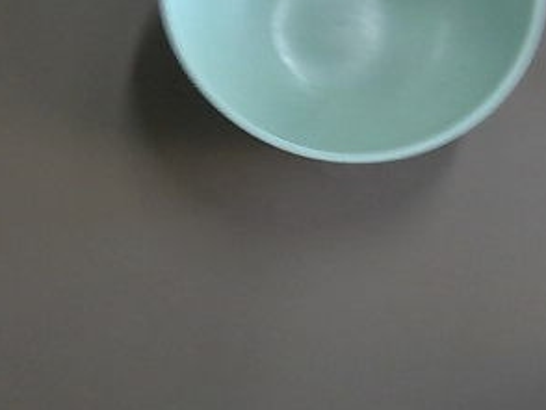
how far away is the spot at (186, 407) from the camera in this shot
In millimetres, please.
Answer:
332 millimetres
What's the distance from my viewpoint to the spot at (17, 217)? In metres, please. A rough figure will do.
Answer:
0.34 metres
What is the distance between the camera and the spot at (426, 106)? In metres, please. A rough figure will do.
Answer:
0.32 metres
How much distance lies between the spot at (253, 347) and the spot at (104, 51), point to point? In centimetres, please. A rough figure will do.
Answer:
13 centimetres
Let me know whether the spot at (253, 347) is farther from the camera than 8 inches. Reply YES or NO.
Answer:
YES
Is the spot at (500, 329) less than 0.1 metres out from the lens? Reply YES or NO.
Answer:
NO
